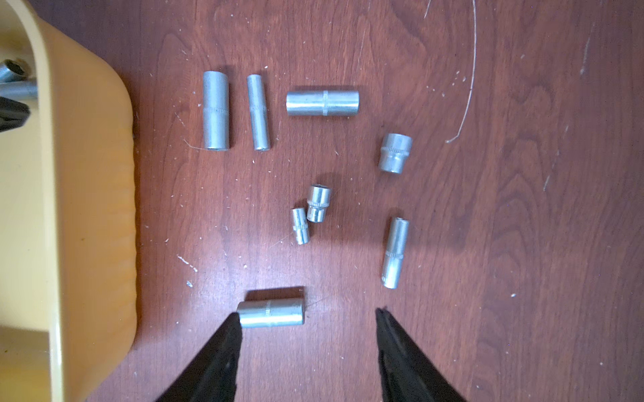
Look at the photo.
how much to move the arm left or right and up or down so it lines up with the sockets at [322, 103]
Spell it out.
Right zero inches, up three inches.
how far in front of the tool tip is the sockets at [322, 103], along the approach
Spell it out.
Four inches.
